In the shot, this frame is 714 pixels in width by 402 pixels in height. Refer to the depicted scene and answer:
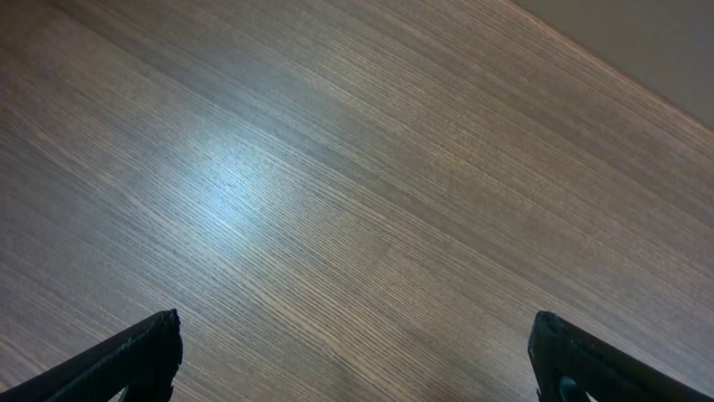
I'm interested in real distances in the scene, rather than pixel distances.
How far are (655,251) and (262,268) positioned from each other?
1.160ft

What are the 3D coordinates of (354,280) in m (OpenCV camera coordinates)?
(-0.004, 0.065, 0.299)

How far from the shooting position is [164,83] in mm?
323

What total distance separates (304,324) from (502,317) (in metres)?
0.165

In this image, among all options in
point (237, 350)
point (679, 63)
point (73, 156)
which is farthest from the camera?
point (679, 63)

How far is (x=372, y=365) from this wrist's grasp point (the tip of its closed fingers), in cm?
21.3

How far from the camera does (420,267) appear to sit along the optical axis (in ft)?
1.006

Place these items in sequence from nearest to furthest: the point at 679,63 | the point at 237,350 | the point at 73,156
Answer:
the point at 237,350
the point at 73,156
the point at 679,63

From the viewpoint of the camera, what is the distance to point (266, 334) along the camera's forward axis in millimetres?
283

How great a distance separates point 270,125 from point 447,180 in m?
0.166

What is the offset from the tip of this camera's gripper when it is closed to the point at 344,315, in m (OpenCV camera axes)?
(-0.011, 0.058, 0.197)

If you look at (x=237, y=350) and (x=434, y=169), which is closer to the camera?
(x=237, y=350)

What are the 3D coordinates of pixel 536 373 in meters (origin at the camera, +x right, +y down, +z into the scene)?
(0.045, 0.043, 0.091)

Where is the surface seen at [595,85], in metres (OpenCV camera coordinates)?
(0.241, -0.119, 0.366)

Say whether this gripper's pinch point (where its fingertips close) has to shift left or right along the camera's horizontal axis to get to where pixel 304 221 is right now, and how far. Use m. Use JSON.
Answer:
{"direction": "left", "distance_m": 0.045}

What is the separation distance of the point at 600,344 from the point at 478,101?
31.1cm

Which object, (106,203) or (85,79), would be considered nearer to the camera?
(106,203)

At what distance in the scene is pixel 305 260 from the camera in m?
0.299

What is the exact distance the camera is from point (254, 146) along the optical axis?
0.317 metres

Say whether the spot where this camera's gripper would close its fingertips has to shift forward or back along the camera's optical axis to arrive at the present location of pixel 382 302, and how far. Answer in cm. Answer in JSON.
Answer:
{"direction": "forward", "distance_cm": 20.2}

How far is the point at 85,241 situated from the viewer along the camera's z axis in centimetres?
28.6

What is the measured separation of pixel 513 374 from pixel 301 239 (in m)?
0.206

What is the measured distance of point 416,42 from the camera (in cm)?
35.8

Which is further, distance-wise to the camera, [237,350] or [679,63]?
[679,63]

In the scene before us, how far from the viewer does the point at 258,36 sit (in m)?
0.343

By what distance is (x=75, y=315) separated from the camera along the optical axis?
0.898 feet

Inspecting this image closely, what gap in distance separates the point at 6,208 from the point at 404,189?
32.5cm
